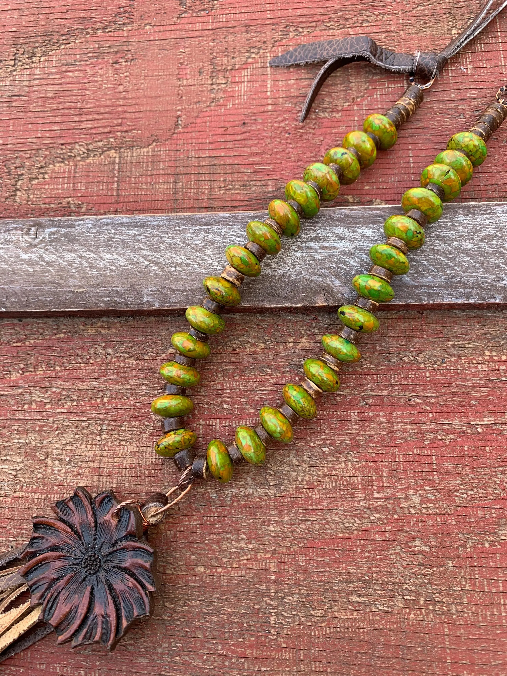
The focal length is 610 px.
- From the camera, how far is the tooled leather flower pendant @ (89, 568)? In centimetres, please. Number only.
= 21.6
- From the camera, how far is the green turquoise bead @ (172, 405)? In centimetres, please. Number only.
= 23.0
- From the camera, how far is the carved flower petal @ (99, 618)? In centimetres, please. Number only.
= 21.2
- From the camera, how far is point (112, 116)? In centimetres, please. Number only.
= 26.3
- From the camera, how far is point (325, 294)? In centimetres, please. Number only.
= 22.9
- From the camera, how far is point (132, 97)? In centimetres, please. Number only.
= 26.4
